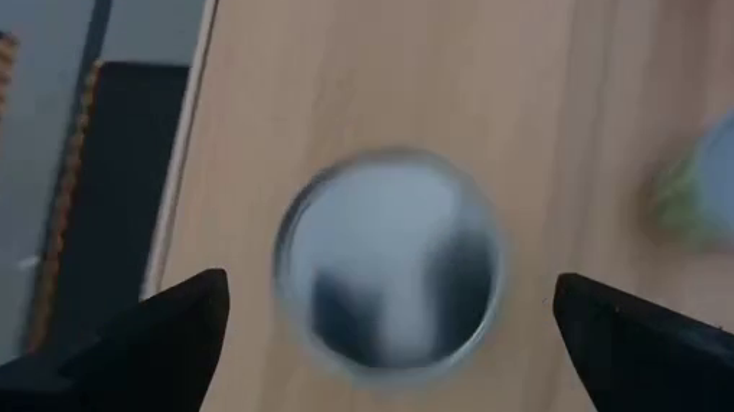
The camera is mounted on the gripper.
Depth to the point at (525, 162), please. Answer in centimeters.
22.1 cm.
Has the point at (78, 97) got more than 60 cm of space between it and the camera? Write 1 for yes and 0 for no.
1
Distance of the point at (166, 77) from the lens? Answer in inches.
52.9 in.
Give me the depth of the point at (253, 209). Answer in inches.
9.8 in.
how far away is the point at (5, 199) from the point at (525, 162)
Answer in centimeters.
168.2 cm.
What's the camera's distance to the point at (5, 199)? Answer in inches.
55.5 in.
